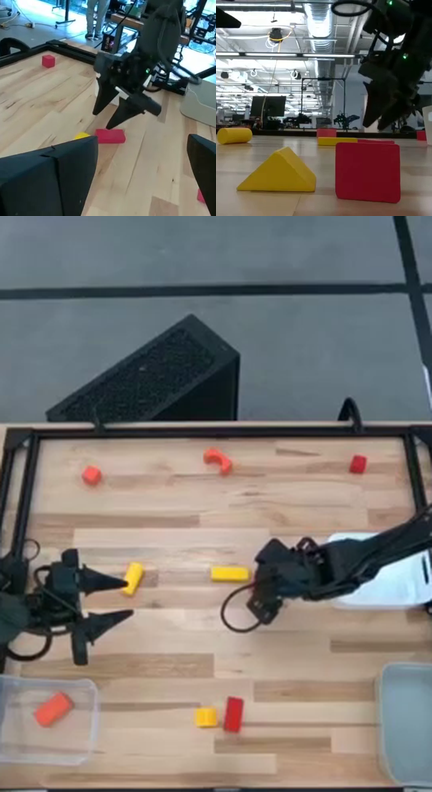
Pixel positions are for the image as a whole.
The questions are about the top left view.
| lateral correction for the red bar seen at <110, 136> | 4.3 centimeters to the left |
